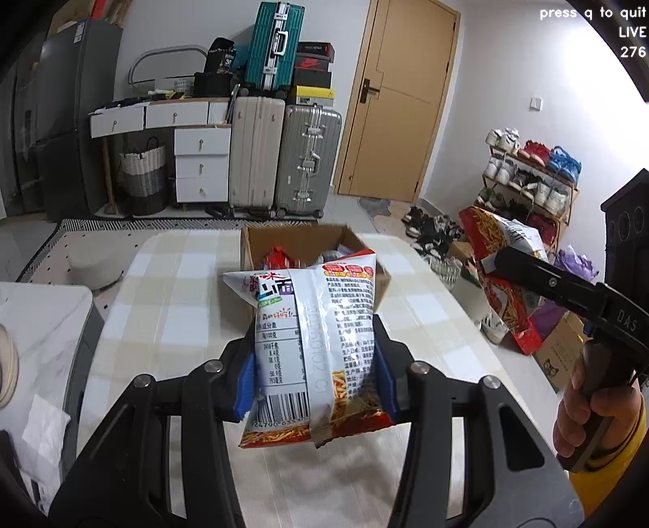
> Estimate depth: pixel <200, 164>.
I'd say 61.9 inches.
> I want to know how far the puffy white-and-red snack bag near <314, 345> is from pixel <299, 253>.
Around 16.2 inches, point to point.
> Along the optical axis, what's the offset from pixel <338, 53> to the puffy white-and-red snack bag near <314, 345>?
-66.5 inches.
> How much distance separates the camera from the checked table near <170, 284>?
Depth: 15.5 inches.
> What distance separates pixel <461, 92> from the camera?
Pixel <461, 92> sits about 82.5 inches away.
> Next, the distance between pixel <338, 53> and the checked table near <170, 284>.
Estimated: 97.4 inches.
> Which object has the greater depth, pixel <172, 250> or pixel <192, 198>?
pixel <192, 198>
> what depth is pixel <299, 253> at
Around 19.6 inches.
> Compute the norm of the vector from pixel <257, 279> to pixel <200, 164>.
About 71.5 inches, straight-line.
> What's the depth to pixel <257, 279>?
Roughly 4.2 inches.
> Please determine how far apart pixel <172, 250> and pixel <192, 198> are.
I'd say 57.5 inches.
